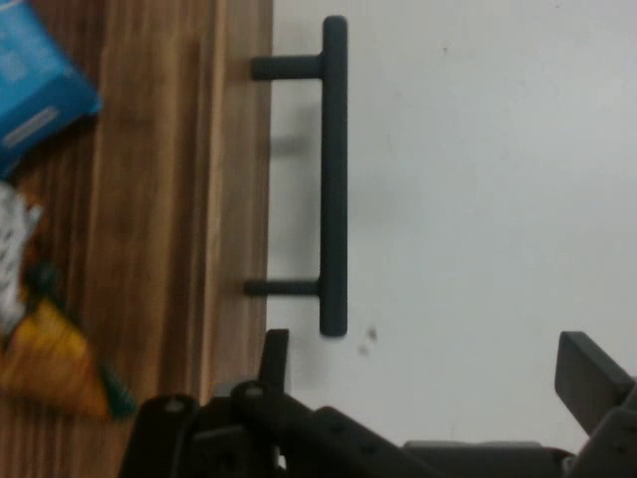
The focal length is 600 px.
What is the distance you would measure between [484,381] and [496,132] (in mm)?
160

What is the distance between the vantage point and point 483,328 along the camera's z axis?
375 millimetres

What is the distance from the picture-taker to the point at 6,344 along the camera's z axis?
9.01 inches

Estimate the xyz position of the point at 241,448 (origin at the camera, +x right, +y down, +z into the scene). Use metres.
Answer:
(-0.016, 0.042, 0.121)

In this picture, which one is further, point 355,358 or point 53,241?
point 355,358

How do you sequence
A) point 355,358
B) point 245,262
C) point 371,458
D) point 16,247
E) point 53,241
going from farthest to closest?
point 355,358 > point 245,262 > point 53,241 > point 16,247 > point 371,458

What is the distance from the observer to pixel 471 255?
1.260 feet

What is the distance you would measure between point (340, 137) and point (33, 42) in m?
0.158

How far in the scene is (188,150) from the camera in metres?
0.277

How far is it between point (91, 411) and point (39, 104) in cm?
12.7

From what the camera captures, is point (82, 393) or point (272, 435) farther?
point (82, 393)

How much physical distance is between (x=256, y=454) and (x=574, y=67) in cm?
36.2

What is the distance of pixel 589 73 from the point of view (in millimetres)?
394

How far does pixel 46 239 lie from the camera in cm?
27.4

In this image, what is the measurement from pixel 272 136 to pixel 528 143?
0.170m

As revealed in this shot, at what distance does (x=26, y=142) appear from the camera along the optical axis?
0.262 m

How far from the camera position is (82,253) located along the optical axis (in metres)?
0.271

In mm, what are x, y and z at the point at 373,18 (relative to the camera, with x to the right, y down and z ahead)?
(38, -154, 422)

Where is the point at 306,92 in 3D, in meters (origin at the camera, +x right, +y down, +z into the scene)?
(-0.009, -0.102, 0.421)

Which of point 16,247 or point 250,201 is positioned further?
point 250,201

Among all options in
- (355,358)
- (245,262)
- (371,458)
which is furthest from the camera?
(355,358)

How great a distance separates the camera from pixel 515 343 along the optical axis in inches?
14.59

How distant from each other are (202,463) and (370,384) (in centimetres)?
27.3
